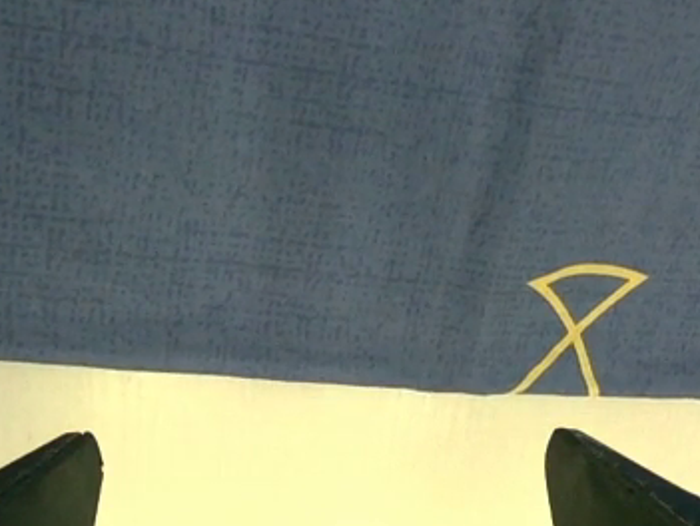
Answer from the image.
Q: Which has the larger distance to the camera, the spot at pixel x=268, y=228 or the spot at pixel x=70, y=449?
A: spot at pixel x=268, y=228
Q: Which has the larger distance to the camera, the spot at pixel x=403, y=523 or the spot at pixel x=68, y=214?
A: spot at pixel x=403, y=523
Q: Which has the larger distance to the camera, the spot at pixel x=274, y=491 or the spot at pixel x=186, y=184?
A: spot at pixel x=274, y=491
Q: What's the camera's distance to the spot at pixel x=475, y=369? Use meters. Number only.
A: 0.279
Q: How far is the spot at pixel x=403, y=523 away from the spot at pixel x=274, y=491? Use meters. Number only.
A: 0.056
